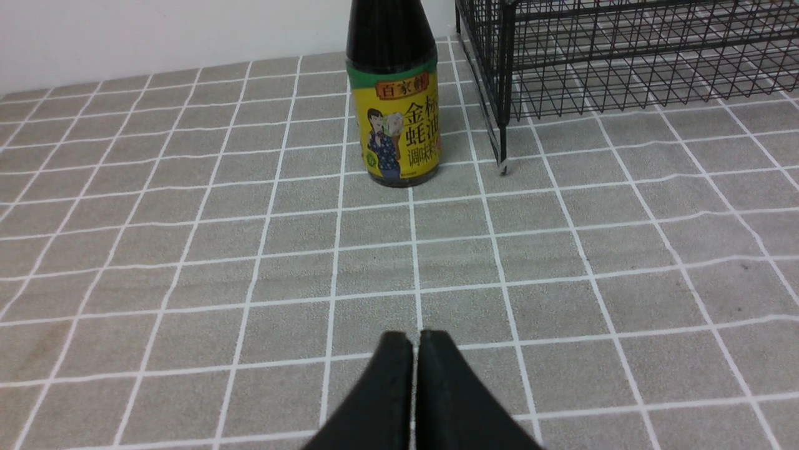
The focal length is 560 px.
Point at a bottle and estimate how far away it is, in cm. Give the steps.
Location: (396, 107)
Opposite edges: (351, 94), (437, 91)
Apparent span = sqrt((437 - 351)^2 + (94 - 91)^2) = 86 px
Actual span ≈ 5.4 cm
Distance from the camera = focal length * actual span / apparent span = 560 * 5.4 / 86 = 35.2 cm
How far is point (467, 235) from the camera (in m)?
0.35
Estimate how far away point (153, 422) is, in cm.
27.1
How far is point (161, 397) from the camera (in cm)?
28.1
